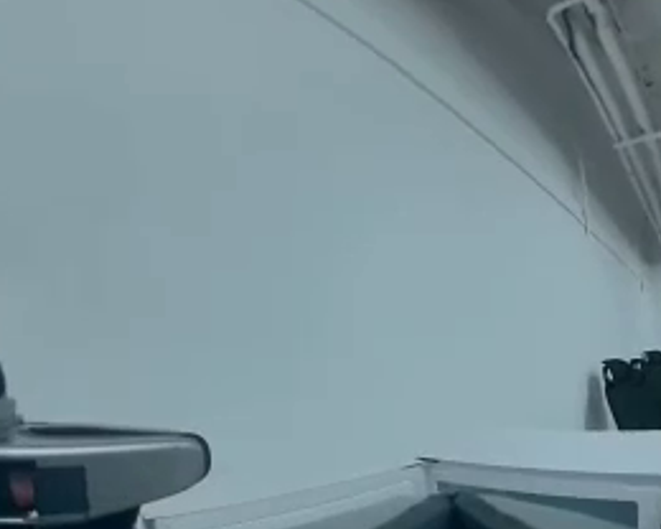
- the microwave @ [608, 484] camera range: 29 cm.
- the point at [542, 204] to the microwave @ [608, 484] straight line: 186 cm.
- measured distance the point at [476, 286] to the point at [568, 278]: 104 cm.
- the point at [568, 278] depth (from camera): 189 cm.
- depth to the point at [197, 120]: 78 cm.
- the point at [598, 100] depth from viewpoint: 194 cm.
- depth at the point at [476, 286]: 127 cm.
